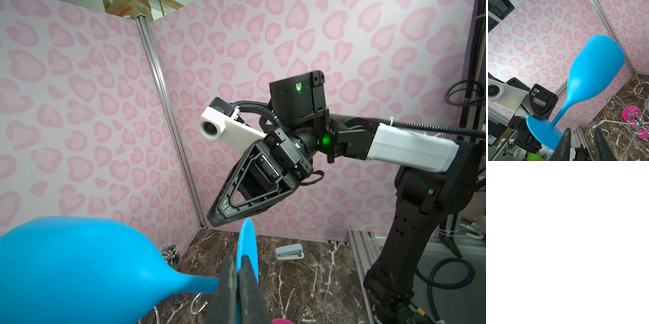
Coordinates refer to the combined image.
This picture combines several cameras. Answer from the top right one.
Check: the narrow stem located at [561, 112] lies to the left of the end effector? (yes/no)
Yes.

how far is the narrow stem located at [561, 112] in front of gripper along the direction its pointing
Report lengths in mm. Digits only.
54

